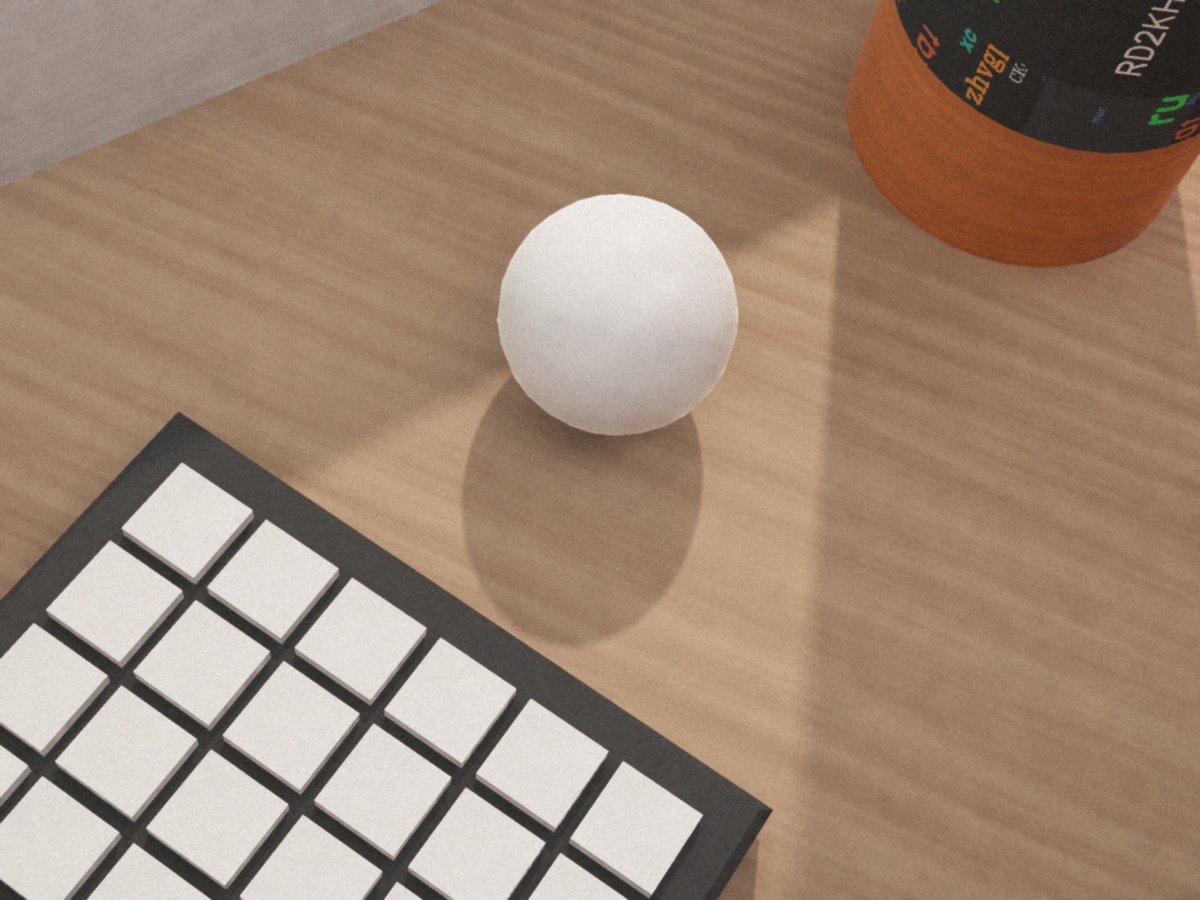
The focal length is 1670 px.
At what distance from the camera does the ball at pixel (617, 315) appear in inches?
roughly 11.6 inches
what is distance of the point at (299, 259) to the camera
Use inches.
roughly 13.5 inches
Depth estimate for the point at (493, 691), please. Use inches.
roughly 11.2 inches
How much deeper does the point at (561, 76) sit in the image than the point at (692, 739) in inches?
roughly 2.7 inches
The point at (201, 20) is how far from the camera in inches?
roughly 13.3 inches
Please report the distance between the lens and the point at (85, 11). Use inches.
roughly 12.5 inches
